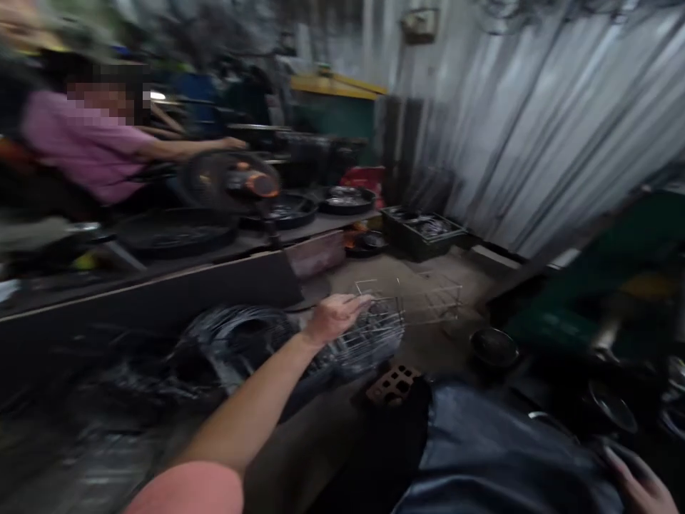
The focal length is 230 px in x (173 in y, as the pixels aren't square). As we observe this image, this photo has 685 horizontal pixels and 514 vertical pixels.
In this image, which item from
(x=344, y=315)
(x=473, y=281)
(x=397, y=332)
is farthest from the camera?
(x=473, y=281)

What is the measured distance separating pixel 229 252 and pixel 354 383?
87.3cm

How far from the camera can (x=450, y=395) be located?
1.363ft

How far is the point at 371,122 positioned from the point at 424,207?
28.50 inches

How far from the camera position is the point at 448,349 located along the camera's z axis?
2.867ft

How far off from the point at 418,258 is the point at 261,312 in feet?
3.345

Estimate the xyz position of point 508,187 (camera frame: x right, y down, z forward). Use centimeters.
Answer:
(93.0, -53.6, 108.8)

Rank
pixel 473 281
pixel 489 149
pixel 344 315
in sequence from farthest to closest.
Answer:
1. pixel 473 281
2. pixel 489 149
3. pixel 344 315

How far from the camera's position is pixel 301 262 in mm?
1246

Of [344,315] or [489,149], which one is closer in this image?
[344,315]

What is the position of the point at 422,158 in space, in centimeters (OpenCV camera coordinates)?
(55.2, -91.2, 149.9)

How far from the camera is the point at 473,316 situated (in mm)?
984

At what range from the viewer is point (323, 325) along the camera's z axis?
0.358 metres

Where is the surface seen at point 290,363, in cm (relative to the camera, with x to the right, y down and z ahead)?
(-6.7, 20.1, 35.4)

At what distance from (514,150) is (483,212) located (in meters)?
0.483

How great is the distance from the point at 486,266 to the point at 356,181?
1.130 metres

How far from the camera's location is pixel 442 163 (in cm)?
139.3

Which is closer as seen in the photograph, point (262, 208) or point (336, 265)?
point (262, 208)

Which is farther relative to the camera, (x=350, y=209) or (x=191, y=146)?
(x=350, y=209)

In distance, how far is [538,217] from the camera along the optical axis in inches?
40.17

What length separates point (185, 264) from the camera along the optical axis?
3.575ft

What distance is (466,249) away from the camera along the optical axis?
1.463 meters

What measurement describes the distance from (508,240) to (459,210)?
17.37 inches
